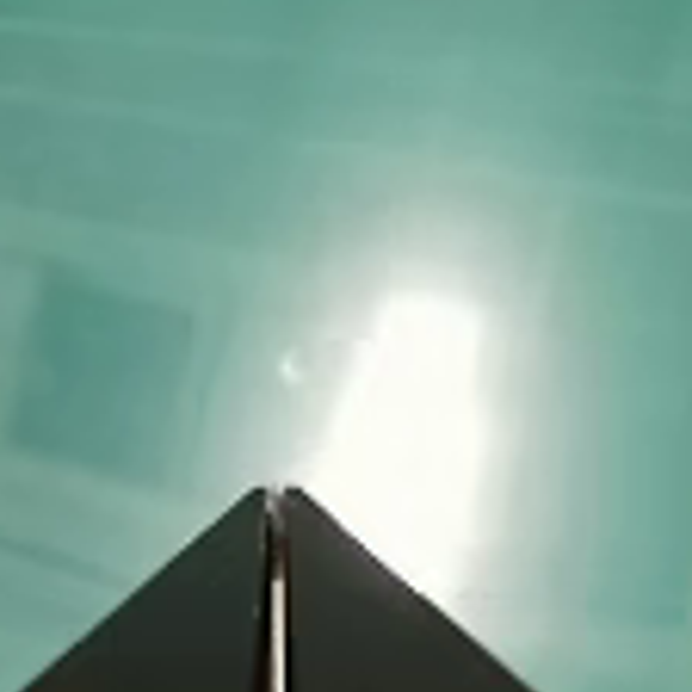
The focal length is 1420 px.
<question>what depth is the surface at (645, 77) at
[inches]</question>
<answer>14.6 inches.</answer>
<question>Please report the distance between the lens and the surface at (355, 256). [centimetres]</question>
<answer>39.7 centimetres.</answer>
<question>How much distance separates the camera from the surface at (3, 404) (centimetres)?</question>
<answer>42.6 centimetres.</answer>
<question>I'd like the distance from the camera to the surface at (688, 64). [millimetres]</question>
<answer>367 millimetres.</answer>
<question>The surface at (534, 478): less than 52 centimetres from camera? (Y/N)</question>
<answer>Y.</answer>
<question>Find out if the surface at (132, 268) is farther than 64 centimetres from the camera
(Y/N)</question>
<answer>N.</answer>
